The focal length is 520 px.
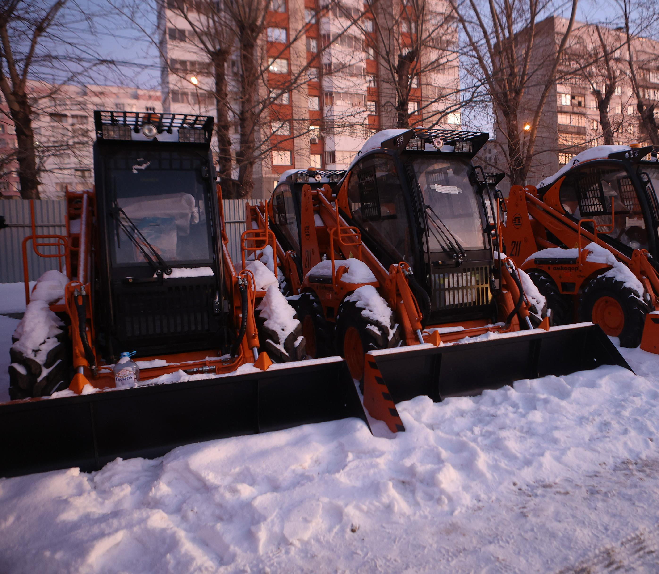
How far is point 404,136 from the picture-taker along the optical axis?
5816mm

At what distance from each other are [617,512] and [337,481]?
5.35ft

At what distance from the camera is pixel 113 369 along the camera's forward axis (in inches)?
176

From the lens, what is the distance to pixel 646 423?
159 inches

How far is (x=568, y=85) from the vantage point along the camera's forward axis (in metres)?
18.6

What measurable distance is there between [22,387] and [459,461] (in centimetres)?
341

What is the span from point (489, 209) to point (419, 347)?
248 centimetres

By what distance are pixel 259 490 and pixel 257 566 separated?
67 centimetres

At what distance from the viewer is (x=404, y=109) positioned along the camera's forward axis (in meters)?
15.1

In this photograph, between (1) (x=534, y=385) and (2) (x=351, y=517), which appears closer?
(2) (x=351, y=517)

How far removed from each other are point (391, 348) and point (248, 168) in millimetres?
10125

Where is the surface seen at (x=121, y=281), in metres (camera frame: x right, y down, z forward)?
(-1.85, -0.05, 4.59)

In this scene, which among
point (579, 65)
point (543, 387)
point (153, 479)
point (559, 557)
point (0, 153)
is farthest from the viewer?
point (579, 65)

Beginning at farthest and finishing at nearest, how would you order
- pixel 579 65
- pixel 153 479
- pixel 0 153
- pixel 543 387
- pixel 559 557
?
pixel 579 65, pixel 0 153, pixel 543 387, pixel 153 479, pixel 559 557

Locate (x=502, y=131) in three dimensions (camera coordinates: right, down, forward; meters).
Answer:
(5.41, -4.88, 16.19)

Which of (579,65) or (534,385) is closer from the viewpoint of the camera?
(534,385)

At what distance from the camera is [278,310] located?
4.89 meters

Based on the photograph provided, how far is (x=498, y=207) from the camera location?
6086 mm

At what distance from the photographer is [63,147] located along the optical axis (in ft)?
43.8

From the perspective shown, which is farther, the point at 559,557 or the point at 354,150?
the point at 354,150

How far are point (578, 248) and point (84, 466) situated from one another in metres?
7.15

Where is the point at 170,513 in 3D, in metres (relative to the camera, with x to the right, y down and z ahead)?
(-0.92, 1.31, 2.99)

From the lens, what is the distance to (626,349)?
6594 millimetres
